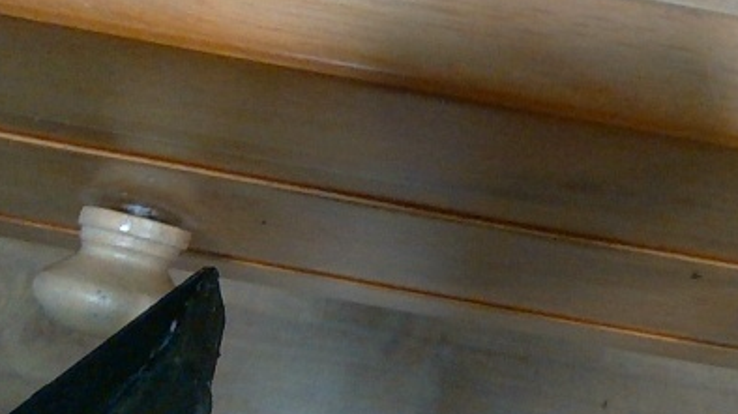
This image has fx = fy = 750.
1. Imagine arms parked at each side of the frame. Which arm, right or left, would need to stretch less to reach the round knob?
Left
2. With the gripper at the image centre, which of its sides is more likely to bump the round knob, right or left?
Left
